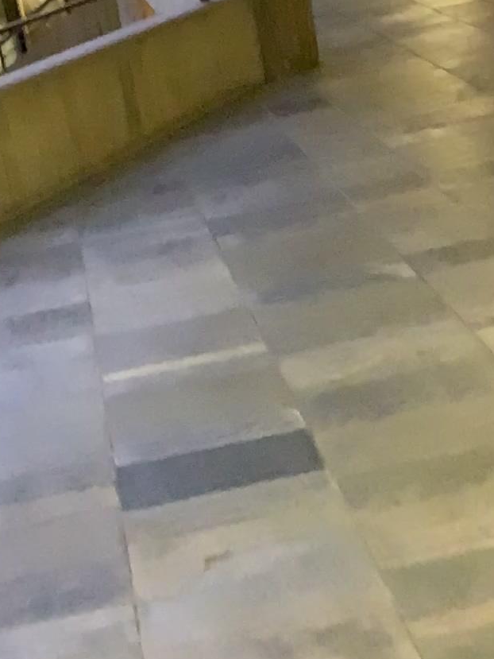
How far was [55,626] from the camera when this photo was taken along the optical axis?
93.3 inches

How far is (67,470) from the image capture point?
2.92 meters

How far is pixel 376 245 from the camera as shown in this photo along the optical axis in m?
3.89

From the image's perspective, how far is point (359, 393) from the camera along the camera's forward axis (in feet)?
9.98

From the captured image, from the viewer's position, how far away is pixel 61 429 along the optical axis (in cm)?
311

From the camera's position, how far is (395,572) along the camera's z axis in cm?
237

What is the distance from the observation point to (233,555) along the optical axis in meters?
2.51

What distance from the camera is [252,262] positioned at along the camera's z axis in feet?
12.9

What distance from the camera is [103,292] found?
3.90m
